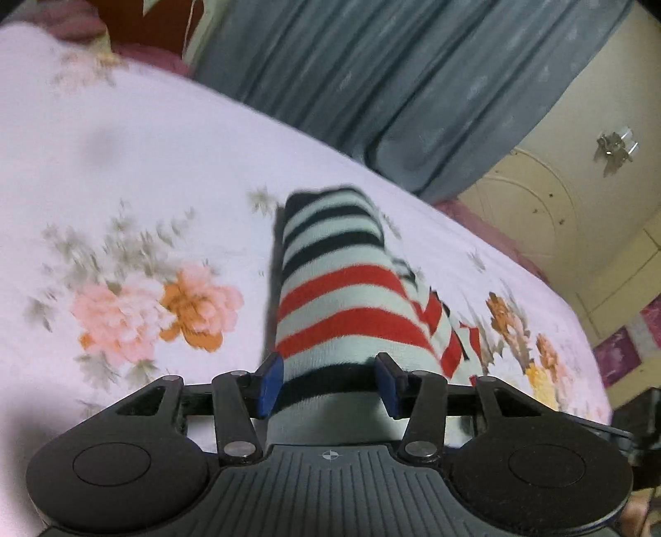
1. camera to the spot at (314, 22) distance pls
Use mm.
1033 mm
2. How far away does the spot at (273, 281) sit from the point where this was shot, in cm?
26 cm
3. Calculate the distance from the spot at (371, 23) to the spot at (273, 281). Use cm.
143 cm
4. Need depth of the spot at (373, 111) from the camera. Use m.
1.33 m
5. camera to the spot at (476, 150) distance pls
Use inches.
55 in
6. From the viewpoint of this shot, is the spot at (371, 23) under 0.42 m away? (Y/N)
N
